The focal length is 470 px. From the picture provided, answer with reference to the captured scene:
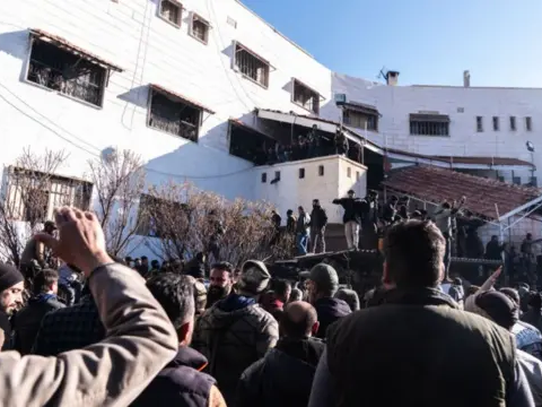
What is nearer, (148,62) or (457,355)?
(457,355)

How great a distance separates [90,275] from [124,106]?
1409cm

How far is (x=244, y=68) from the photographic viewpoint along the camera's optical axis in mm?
19139

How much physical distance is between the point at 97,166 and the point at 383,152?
37.7ft

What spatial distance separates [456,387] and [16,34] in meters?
13.7

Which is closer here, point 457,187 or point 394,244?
point 394,244

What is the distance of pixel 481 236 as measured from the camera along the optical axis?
2018cm

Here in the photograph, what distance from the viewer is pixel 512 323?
2.78 meters

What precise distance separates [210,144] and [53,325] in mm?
14802

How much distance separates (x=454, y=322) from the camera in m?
1.60

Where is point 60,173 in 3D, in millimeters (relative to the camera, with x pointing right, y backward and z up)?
(-5348, -12460, 764)

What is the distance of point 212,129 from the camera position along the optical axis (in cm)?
1720

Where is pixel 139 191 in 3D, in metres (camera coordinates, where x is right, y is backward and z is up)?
(-3.47, -12.84, 0.32)

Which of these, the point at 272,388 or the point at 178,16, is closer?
the point at 272,388

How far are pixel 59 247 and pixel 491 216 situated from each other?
15504 millimetres

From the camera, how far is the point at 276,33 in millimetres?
20747

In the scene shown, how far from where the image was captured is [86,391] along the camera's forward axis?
1152 mm

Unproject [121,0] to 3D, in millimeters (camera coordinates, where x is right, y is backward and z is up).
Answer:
(-4601, -14979, 6265)

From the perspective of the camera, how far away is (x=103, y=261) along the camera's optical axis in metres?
1.40

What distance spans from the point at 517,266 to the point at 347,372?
1604cm

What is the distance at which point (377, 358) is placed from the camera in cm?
159

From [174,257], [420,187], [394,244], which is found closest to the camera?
[394,244]

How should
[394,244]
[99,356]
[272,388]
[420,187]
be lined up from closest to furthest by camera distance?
[99,356], [394,244], [272,388], [420,187]
